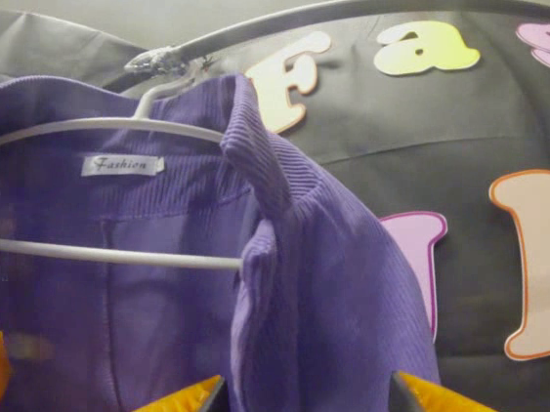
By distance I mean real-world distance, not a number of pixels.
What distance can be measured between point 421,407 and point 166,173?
0.192m

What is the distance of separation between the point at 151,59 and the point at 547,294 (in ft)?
1.733

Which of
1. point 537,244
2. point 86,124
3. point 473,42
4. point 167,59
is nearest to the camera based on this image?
point 86,124

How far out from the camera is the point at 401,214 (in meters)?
0.437

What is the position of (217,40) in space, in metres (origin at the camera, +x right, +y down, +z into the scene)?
(-0.049, -0.151, 0.213)

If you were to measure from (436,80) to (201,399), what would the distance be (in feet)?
2.160

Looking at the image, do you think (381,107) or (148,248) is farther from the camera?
(381,107)

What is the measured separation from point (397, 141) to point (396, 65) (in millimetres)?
246

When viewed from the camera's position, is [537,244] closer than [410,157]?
Yes

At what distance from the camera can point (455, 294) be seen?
347mm

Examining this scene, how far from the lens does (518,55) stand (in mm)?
446

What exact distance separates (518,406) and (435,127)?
1.671ft

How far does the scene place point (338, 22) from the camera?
782 mm

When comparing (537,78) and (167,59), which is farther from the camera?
(537,78)

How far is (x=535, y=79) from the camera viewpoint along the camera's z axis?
40.4cm

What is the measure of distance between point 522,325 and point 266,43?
106.2 centimetres

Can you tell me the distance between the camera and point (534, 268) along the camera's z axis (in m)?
0.295

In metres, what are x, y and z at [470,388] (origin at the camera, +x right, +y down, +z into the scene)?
(0.251, 0.260, 0.278)

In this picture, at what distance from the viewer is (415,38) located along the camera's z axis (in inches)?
23.46

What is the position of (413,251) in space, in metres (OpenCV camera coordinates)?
(0.194, 0.069, 0.401)

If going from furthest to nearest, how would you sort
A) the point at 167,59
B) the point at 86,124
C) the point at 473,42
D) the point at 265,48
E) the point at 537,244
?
the point at 265,48, the point at 473,42, the point at 537,244, the point at 167,59, the point at 86,124

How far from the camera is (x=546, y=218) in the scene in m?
0.305

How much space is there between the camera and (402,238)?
1.370 ft
